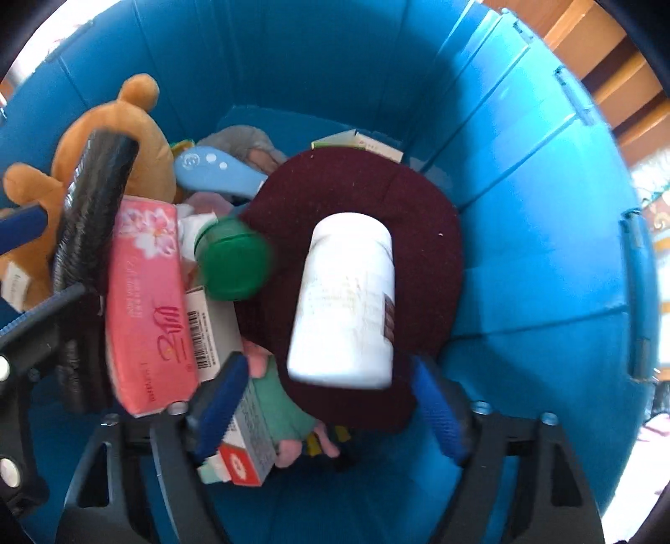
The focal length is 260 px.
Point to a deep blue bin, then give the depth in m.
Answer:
(523, 250), 0.105 m

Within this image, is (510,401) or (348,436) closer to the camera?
(510,401)

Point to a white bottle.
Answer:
(347, 305)

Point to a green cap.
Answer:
[235, 268]

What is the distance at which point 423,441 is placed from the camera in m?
0.143

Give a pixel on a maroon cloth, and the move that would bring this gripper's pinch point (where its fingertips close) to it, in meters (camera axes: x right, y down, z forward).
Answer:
(418, 218), offset (0.055, -0.078, 0.026)

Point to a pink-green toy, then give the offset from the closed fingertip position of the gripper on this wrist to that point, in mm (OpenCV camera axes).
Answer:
[292, 418], offset (-30, 64, 43)

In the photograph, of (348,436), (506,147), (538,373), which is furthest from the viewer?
(348,436)

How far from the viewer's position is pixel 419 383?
0.096m

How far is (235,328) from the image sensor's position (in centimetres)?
16.3

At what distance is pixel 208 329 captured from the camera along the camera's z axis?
0.472 feet

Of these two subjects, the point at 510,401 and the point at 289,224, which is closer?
the point at 510,401

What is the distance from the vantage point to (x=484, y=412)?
0.213 ft

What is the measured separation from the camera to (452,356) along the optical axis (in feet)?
0.489

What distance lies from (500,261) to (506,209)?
30 mm

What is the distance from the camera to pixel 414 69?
223 mm

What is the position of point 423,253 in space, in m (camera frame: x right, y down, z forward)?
(0.057, -0.018, 0.152)

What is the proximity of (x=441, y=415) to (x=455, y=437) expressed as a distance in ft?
0.039

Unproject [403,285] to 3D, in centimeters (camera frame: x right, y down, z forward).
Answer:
(4.4, 0.1, 15.3)

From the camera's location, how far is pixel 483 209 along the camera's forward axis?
0.461 feet

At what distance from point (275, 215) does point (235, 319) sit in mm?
74

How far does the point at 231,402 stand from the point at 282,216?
0.359 feet
